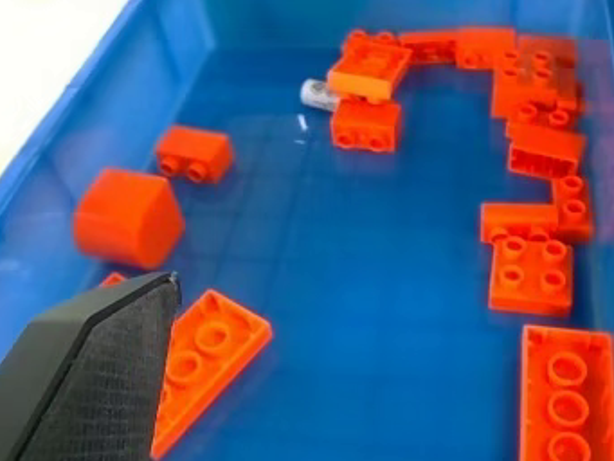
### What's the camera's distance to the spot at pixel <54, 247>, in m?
around 0.273m

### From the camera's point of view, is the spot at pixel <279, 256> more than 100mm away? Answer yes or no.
yes

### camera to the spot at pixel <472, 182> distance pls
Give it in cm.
around 30.2cm

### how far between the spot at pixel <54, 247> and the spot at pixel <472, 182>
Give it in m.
around 0.171m

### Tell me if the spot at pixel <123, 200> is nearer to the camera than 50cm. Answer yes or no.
yes

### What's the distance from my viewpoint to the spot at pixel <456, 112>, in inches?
around 13.2in

